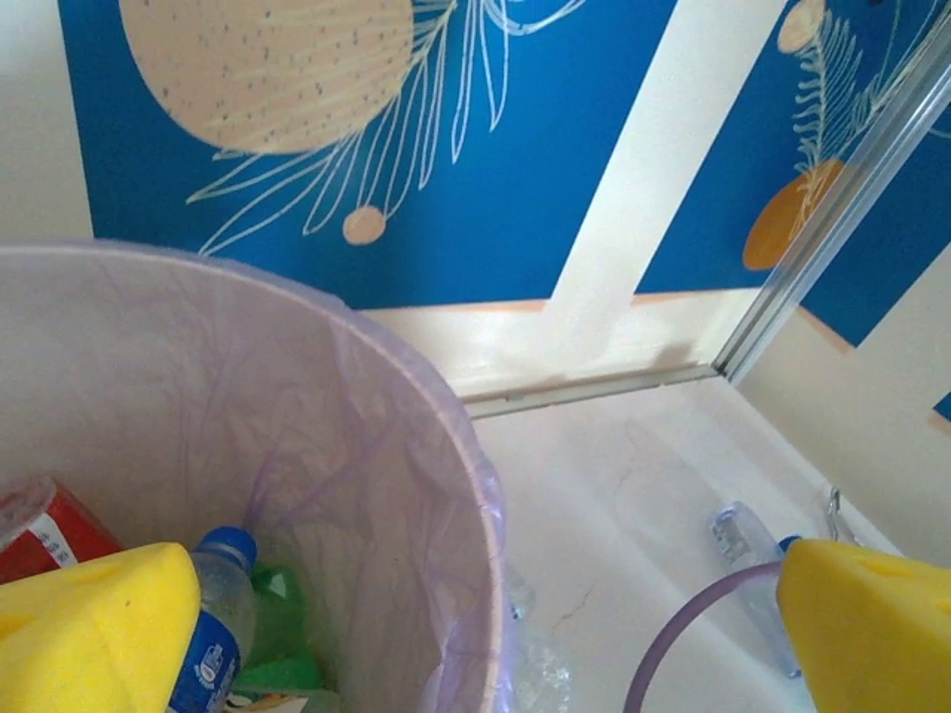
Operator: fingertips—the red-labelled bottle @ (45,526) distance (cm)?
Robot: 23.8 cm.
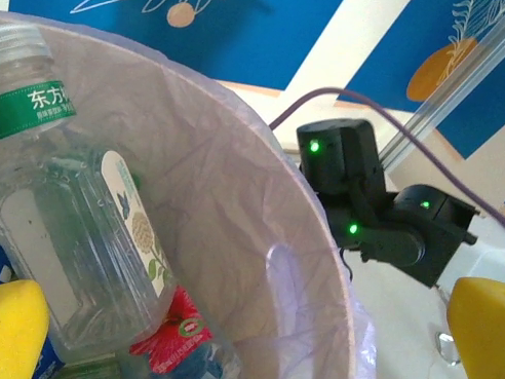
Operator: fingertips—the green label @ (29,109) distance (cm)?
Robot: 14.4 cm.
